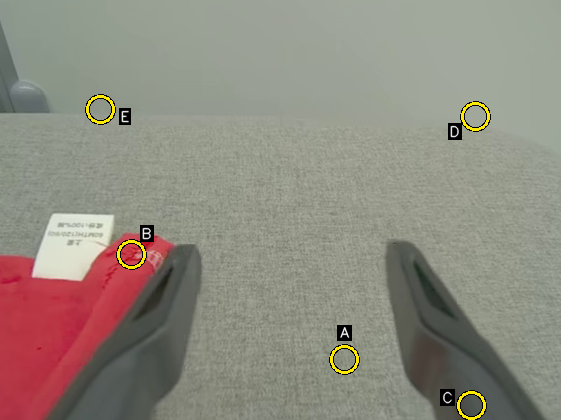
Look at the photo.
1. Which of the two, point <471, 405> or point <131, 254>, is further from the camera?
Point <131, 254>.
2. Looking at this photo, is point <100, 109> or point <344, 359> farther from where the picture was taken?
Point <100, 109>.
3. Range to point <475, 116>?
66.5 centimeters.
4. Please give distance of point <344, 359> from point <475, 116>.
57.5 centimeters.
